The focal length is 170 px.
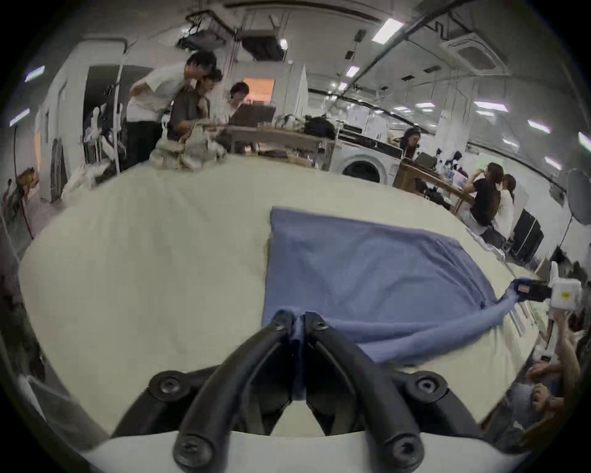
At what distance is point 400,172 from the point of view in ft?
4.253

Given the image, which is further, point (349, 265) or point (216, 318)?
point (349, 265)

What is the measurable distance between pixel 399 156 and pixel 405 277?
1.331m

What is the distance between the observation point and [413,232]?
16.64 inches

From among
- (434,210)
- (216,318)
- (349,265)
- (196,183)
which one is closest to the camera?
(216,318)

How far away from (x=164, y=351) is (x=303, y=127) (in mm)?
1565

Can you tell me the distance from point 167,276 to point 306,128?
4.751 ft

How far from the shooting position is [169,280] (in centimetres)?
21.3

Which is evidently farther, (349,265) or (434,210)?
(434,210)

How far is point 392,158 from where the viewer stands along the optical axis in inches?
47.36

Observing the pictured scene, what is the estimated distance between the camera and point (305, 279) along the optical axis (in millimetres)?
267

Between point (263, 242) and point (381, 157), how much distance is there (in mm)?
1326

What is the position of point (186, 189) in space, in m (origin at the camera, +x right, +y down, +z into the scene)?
(-0.329, -0.144, 0.452)

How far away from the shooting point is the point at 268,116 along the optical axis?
1.366 m

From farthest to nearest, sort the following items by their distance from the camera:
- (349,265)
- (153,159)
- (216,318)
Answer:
(153,159), (349,265), (216,318)

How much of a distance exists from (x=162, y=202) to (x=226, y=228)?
22.8 cm

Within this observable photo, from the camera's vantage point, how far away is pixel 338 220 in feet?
1.379

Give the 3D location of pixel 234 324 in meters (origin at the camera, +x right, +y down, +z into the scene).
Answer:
(-0.076, 0.108, 0.192)

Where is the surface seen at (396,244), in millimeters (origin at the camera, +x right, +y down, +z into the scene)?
(247, 19, 388)

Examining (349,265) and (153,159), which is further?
(153,159)

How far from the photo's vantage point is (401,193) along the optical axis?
3.155ft

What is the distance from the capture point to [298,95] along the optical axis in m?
4.638

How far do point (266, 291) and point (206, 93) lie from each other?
191.1cm
